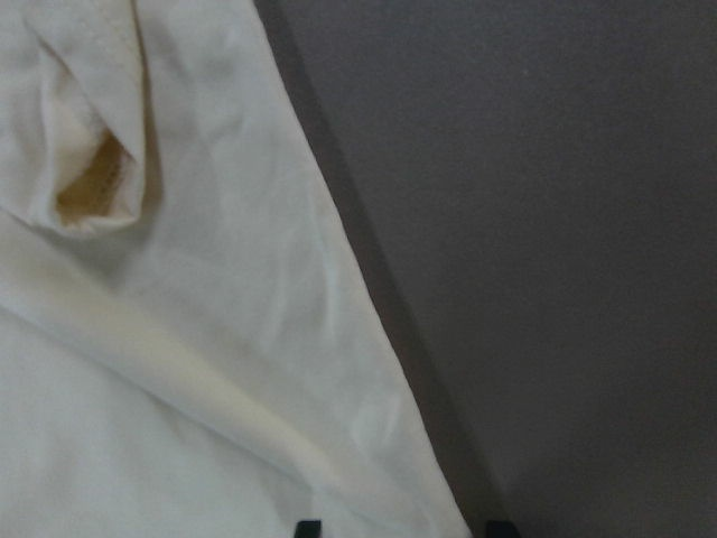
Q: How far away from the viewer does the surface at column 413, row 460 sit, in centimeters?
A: Approx. 15.0 cm
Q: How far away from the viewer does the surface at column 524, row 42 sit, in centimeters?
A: Approx. 14.1 cm
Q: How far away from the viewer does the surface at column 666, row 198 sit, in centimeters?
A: Approx. 13.8 cm
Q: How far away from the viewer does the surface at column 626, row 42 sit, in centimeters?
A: Approx. 13.6 cm
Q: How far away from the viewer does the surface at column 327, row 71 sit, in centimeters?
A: Approx. 15.1 cm
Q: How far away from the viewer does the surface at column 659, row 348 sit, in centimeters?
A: Approx. 14.1 cm
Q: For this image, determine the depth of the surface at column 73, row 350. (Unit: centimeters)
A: Approx. 17.2 cm
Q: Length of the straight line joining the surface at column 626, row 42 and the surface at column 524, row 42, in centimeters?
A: Approx. 2.6 cm
